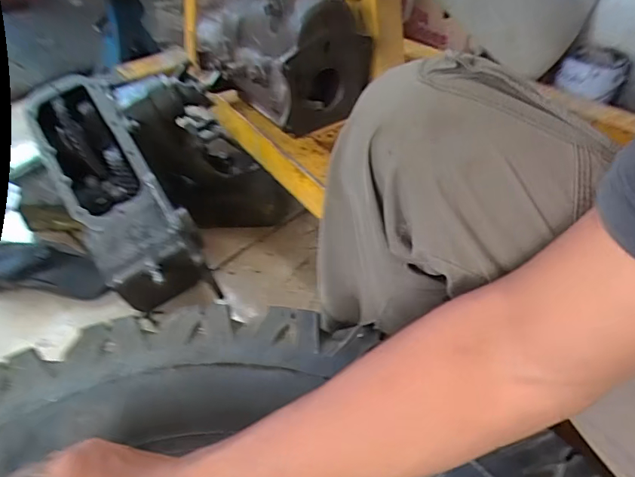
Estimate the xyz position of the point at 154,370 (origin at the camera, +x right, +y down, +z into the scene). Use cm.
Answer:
(-15.3, 12.4, 45.3)

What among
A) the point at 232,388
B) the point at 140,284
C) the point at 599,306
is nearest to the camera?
the point at 599,306

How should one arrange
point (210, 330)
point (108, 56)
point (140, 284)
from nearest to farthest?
point (210, 330) < point (140, 284) < point (108, 56)

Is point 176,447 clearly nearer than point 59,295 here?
Yes

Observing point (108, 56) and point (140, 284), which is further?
point (108, 56)

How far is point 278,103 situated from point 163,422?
527 millimetres

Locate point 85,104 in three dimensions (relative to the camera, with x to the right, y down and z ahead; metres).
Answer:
(-0.345, -0.199, 0.717)

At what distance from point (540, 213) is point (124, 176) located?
59.7 cm

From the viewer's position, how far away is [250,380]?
1.494ft

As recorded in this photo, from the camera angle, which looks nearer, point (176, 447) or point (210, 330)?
point (176, 447)

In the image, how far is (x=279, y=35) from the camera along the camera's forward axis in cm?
74.4

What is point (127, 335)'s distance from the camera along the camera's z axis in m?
0.497

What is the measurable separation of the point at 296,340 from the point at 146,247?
29.0cm

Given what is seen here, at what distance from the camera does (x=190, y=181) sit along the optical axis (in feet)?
2.777

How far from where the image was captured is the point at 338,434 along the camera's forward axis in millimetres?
287

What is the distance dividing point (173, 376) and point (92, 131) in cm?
43.3

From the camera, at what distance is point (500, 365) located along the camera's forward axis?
25.5cm

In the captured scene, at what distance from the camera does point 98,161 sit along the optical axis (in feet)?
2.330

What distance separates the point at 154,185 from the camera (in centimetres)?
64.8

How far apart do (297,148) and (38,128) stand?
391mm

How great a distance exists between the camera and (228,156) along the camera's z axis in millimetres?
909

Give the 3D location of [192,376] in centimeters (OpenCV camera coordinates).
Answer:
(-11.7, 12.9, 45.2)

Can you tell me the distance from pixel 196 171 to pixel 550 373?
2.312 feet
